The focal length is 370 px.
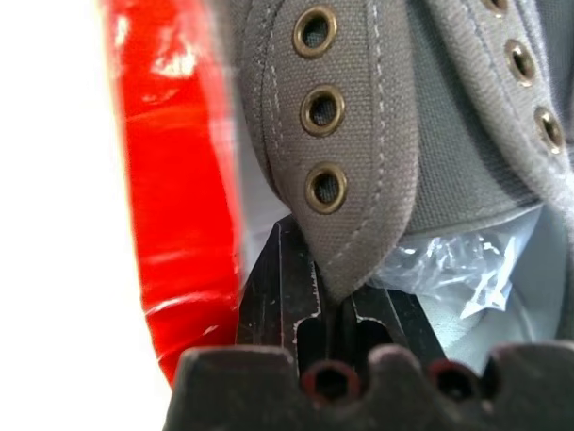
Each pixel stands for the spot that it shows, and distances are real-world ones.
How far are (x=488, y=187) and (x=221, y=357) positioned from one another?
5.2cm

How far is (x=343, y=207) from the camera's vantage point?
0.207 feet

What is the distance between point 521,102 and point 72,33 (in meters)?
0.12

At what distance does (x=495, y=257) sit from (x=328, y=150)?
0.04 meters

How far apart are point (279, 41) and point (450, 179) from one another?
40 mm

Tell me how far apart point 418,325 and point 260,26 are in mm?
61

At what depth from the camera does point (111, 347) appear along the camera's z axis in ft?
0.42

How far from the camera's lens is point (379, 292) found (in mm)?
66

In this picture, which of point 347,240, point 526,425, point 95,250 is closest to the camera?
point 526,425

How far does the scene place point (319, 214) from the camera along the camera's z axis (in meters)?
0.07

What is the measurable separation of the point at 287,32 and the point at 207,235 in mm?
39

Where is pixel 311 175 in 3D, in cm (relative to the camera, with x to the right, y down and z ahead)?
(0.4, -0.7, 6.6)

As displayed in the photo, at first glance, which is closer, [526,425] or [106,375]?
[526,425]

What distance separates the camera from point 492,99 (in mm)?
62

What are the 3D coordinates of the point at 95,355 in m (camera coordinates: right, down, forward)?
(-0.068, 0.050, 0.132)

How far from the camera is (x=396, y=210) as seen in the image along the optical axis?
0.200 ft

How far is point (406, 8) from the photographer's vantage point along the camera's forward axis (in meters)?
0.06

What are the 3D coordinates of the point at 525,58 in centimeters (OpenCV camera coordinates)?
(4.4, -2.9, 6.8)

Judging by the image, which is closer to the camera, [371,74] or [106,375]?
[371,74]

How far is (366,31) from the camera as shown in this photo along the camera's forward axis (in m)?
0.06

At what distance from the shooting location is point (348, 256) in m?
0.06

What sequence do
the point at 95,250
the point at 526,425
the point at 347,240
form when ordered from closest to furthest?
the point at 526,425 < the point at 347,240 < the point at 95,250
